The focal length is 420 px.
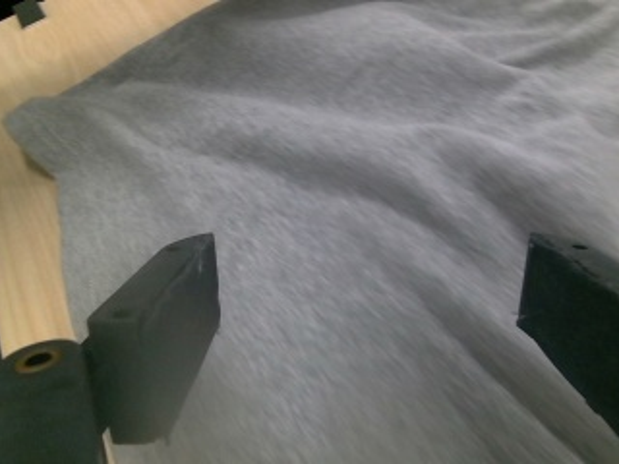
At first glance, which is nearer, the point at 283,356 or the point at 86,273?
the point at 283,356

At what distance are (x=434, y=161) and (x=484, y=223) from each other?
0.037m

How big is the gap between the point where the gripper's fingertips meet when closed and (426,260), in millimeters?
52

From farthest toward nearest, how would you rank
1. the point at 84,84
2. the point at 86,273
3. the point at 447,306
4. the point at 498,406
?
1. the point at 84,84
2. the point at 86,273
3. the point at 447,306
4. the point at 498,406

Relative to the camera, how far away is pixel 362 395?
134mm

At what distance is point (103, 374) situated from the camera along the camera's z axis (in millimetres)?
67

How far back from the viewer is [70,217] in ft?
0.693

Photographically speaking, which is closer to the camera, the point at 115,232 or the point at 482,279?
the point at 482,279

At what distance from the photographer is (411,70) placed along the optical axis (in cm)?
21.7

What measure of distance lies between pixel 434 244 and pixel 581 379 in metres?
0.084

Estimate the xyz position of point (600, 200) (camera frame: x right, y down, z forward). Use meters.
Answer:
(0.110, -0.012, 0.153)

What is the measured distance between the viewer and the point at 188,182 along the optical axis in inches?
8.13

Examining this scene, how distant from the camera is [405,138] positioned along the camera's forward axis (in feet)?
0.629

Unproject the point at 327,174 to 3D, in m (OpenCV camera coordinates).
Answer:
(0.009, -0.026, 0.189)

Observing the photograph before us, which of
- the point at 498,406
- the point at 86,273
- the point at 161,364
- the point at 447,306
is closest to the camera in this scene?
the point at 161,364

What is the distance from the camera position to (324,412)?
134 millimetres

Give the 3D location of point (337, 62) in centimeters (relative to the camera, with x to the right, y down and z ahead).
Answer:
(1.6, -9.4, 23.3)

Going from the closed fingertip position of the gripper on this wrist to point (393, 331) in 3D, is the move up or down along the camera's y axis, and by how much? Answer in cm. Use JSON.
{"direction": "down", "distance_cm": 2.8}

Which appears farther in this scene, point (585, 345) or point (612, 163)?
point (612, 163)

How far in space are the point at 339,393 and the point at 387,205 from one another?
0.252ft

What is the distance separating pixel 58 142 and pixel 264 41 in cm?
13.4

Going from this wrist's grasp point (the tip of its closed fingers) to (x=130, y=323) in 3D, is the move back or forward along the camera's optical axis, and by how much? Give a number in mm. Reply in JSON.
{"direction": "back", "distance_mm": 46}

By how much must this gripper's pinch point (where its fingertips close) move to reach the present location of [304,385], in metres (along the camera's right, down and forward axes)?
(-0.016, 0.045, 0.028)

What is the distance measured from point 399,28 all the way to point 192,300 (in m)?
0.214

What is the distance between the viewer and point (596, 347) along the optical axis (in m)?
0.073

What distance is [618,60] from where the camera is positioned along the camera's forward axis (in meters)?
0.190
